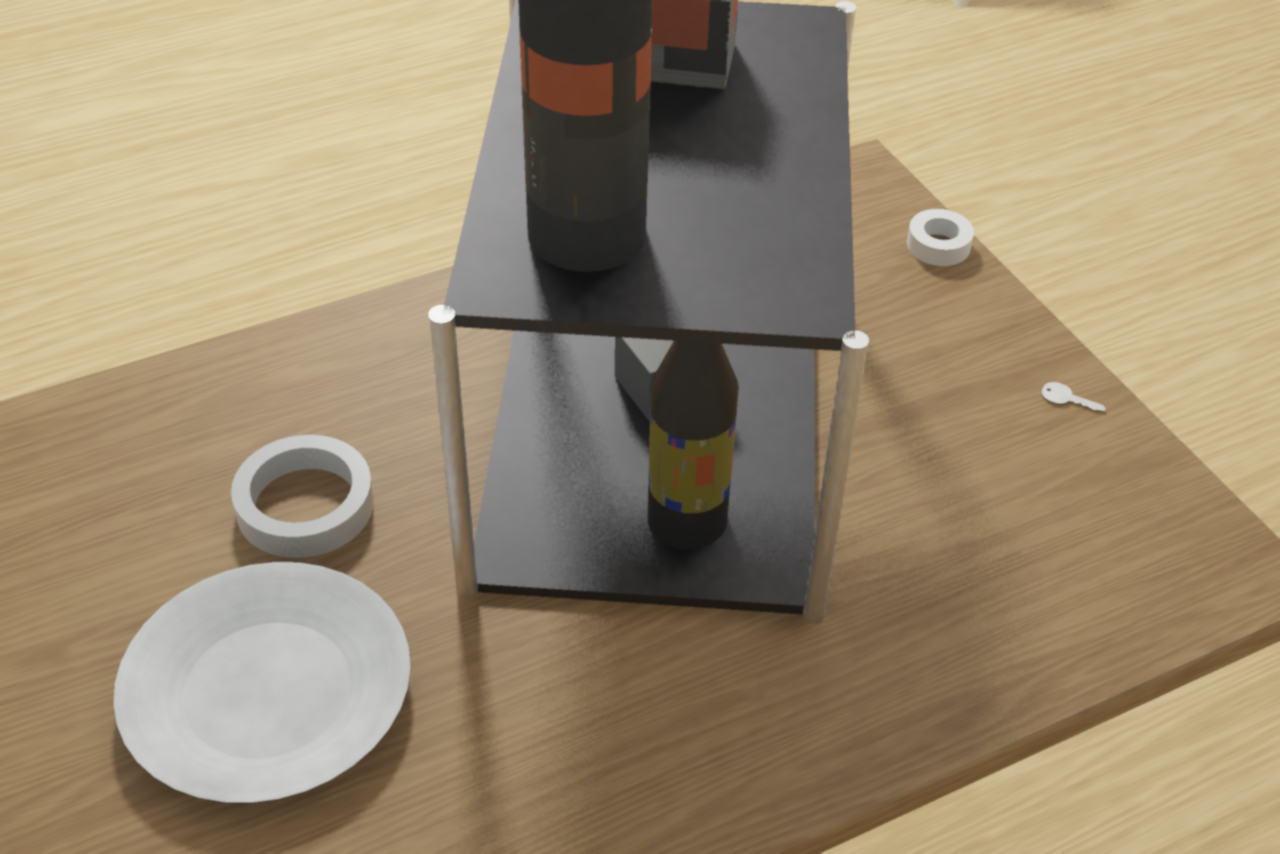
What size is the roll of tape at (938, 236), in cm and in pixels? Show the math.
Physical span: about 5.5 cm
Edges: (909, 231), (971, 243)
Apparent span = sqrt((971 - 909)^2 + (243 - 231)^2) = 63 px
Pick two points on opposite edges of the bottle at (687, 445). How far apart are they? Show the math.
Physical span: about 5.8 cm
Edges: (650, 443), (733, 448)
Apparent span = sqrt((733 - 650)^2 + (448 - 443)^2) = 83 px
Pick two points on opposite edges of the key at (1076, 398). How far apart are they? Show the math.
Physical span: about 4.9 cm
Edges: (1042, 390), (1102, 405)
Apparent span = sqrt((1102 - 1042)^2 + (405 - 390)^2) = 62 px
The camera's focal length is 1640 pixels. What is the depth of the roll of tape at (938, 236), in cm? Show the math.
Distance = focal length * physical span / apparent span = 1640 * 5.5 / 63 = 143.2 cm
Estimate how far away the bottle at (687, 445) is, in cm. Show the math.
Distance = focal length * physical span / apparent span = 1640 * 5.8 / 83 = 114.6 cm
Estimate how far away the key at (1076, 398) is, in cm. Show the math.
Distance = focal length * physical span / apparent span = 1640 * 4.9 / 62 = 129.6 cm
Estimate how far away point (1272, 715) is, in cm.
195.1
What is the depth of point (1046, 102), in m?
2.834
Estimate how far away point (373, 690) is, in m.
1.107
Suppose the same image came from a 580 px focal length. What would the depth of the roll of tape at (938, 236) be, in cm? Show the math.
Distance = focal length * physical span / apparent span = 580 * 5.5 / 63 = 50.6 cm
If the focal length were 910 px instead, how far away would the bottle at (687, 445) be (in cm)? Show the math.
Distance = focal length * physical span / apparent span = 910 * 5.8 / 83 = 63.6 cm
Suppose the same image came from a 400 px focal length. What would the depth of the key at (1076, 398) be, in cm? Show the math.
Distance = focal length * physical span / apparent span = 400 * 4.9 / 62 = 31.6 cm
